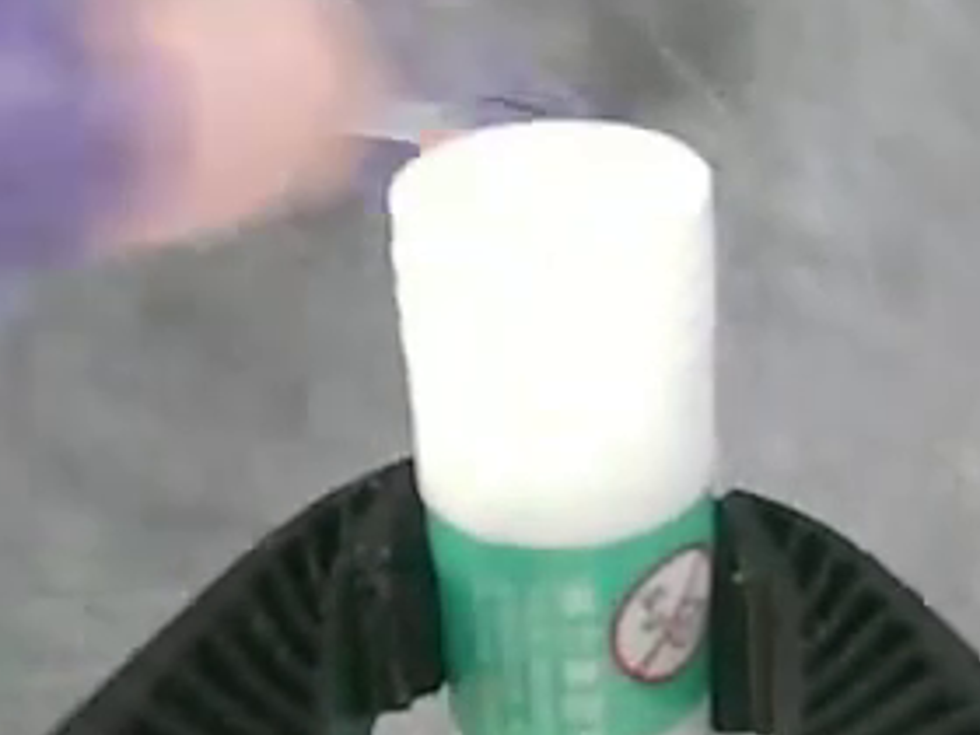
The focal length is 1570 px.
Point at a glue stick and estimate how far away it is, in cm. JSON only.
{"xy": [554, 243], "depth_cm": 10.9}
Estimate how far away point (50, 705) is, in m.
0.27
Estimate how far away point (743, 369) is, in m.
0.26
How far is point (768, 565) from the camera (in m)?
0.12
